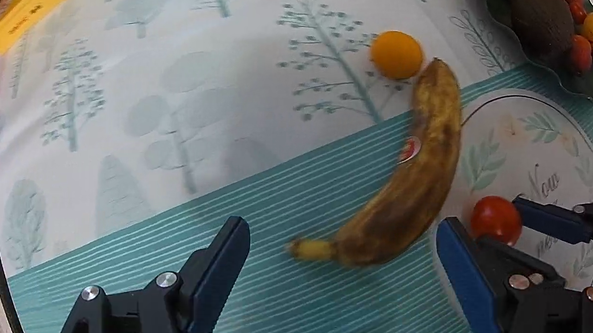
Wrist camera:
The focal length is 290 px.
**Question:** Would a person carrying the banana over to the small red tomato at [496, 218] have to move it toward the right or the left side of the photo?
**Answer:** right

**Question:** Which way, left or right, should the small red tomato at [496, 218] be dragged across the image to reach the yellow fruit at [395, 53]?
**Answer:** left

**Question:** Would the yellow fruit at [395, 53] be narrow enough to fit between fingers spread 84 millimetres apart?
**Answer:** yep

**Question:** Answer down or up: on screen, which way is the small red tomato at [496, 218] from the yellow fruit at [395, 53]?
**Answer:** down

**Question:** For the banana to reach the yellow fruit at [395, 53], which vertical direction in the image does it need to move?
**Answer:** up

